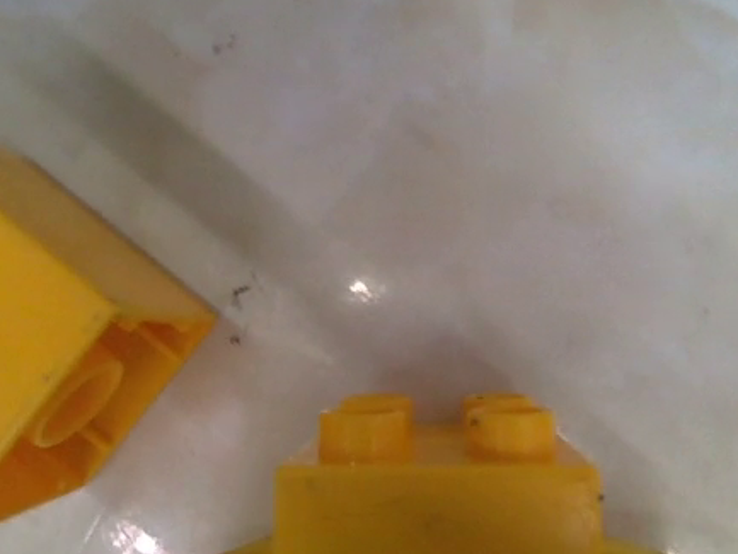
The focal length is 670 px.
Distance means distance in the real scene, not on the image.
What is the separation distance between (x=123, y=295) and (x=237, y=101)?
0.129 feet

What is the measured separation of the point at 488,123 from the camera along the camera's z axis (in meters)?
0.097

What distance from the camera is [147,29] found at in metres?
0.104

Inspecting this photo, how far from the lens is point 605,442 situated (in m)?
0.091

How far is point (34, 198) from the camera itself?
8.6 cm

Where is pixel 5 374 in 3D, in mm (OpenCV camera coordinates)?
(-36, 10, 69)

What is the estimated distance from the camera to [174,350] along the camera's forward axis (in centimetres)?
9.2

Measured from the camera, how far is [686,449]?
0.090 metres

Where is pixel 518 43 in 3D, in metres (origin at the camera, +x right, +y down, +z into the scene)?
(0.022, -0.034, 0.098)

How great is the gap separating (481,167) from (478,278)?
0.016 meters

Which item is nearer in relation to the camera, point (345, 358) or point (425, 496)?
point (425, 496)

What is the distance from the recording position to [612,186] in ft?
0.310

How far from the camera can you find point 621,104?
9.5 centimetres

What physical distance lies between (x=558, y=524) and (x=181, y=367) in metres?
0.058

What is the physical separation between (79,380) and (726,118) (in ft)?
0.303

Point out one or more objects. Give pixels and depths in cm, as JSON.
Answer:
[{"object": "yellow brick", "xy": [435, 553], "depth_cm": 6.2}]
